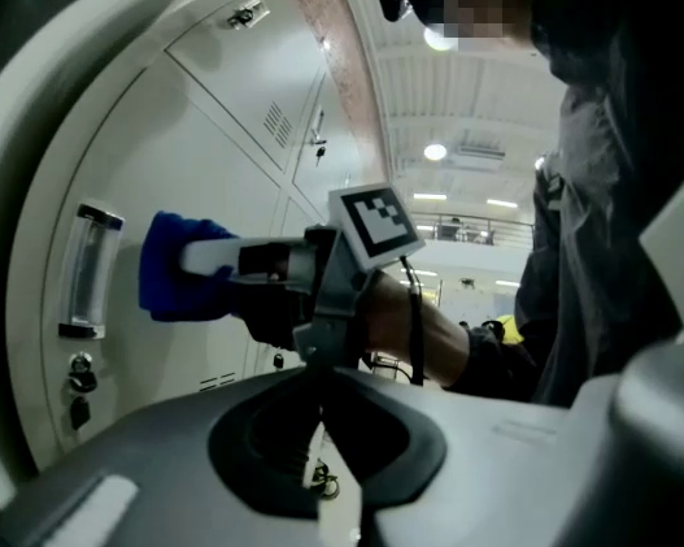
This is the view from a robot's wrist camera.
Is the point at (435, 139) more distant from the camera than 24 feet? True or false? false
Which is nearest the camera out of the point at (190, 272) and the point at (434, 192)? Going with the point at (190, 272).
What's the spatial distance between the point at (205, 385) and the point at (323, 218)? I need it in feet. Just about 1.5 feet.
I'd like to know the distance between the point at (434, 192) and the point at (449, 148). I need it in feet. I'd say 3.8 feet.
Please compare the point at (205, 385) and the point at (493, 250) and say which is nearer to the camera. I'd say the point at (205, 385).
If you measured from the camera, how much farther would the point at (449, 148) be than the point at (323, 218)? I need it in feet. Just about 10.6 feet.
